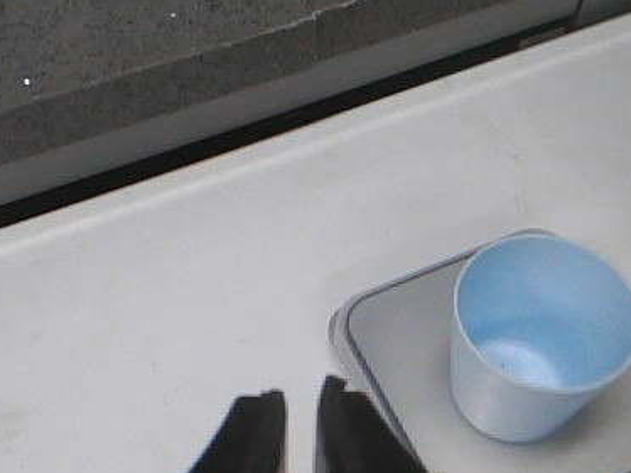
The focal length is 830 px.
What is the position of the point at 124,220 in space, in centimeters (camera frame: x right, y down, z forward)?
(-12.0, -1.0, 51.8)

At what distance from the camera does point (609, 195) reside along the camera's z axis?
1.742 ft

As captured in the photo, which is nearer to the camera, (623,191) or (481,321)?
(481,321)

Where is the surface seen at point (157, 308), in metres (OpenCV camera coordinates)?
(-0.092, 0.042, 0.480)

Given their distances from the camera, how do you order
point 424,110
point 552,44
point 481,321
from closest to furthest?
point 481,321, point 424,110, point 552,44

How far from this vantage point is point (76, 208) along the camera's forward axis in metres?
0.52

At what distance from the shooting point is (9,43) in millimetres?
472

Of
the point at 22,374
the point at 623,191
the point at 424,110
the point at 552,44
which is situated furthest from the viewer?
the point at 552,44

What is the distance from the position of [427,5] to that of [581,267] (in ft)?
0.76

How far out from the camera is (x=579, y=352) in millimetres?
374

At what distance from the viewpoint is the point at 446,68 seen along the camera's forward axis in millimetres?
611

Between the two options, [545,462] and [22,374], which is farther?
[22,374]

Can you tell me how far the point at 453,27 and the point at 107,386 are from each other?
1.080ft

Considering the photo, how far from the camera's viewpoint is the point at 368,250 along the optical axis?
0.50 m

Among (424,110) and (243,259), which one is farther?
(424,110)

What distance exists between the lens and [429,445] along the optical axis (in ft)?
1.29

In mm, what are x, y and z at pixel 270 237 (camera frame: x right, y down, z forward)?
(-28, 1, 511)

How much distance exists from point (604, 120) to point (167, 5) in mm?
299

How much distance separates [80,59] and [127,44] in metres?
0.03

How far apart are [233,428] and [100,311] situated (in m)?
0.39

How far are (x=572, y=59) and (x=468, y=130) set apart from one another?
10.7 cm

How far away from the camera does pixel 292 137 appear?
56.0cm

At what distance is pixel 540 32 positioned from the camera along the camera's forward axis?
620 millimetres
